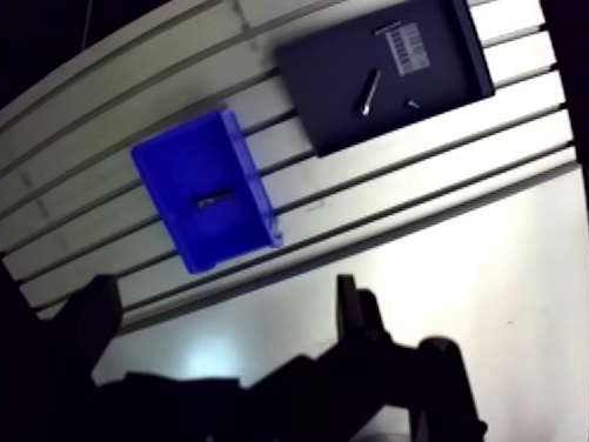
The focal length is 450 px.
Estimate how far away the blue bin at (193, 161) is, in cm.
51.5
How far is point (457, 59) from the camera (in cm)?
44.8
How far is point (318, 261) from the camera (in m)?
0.554
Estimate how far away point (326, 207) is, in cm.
52.6
